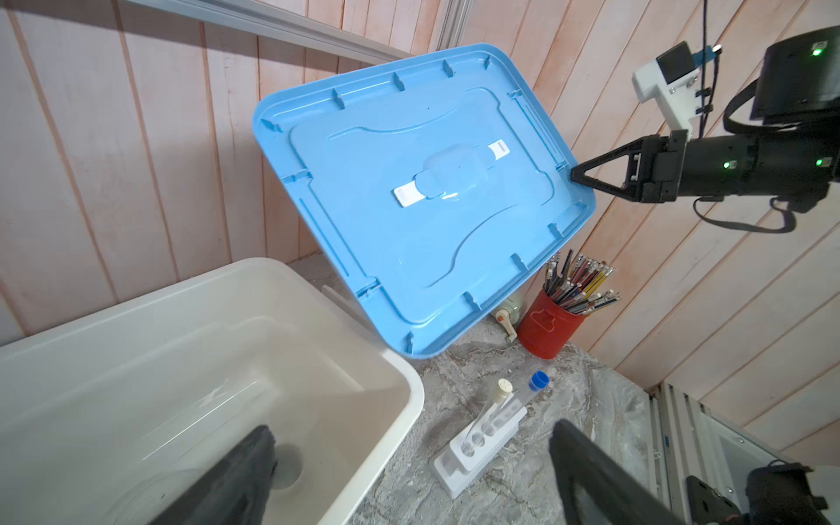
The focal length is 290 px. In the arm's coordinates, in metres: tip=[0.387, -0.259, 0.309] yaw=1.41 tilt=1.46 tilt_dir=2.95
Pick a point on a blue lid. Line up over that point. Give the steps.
Blue lid: at (418, 154)
Where the gripper would land: below the image
Gap right in the image ~ 0.006 m
Gap up in the image ~ 0.255 m
Image right, in the arm's axes = (cos(yaw), sin(yaw)) = (cos(1.41), sin(1.41)) = (0.160, 0.987)
Image up, in the arm's axes = (-sin(yaw), cos(yaw)) = (-0.987, 0.160)
Move = gap right * image right + gap up * image up = 0.006 * (0.160, 0.987) + 0.255 * (-0.987, 0.160) = (-0.251, 0.047) m
Goal = tip + move = (0.387, -0.259) + (-0.251, 0.047) = (0.136, -0.212) m
Distance to move = sqrt((-0.251)**2 + 0.047**2) = 0.255 m
Already lined up (within 0.02 m)? 0.255 >= 0.02, so no
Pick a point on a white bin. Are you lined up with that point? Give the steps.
White bin: at (132, 392)
Where the gripper would land: below the image
Gap right in the image ~ -0.214 m
Gap up in the image ~ 0.120 m
Image right, in the arm's axes = (cos(yaw), sin(yaw)) = (cos(1.41), sin(1.41)) = (0.160, 0.987)
Image up, in the arm's axes = (-sin(yaw), cos(yaw)) = (-0.987, 0.160)
Move = gap right * image right + gap up * image up = -0.214 * (0.160, 0.987) + 0.120 * (-0.987, 0.160) = (-0.153, -0.192) m
Goal = tip + move = (0.387, -0.259) + (-0.153, -0.192) = (0.234, -0.451) m
Distance to move = sqrt((-0.153)**2 + (-0.192)**2) = 0.246 m
Lined up (within 0.02 m)? 0.246 >= 0.02, so no
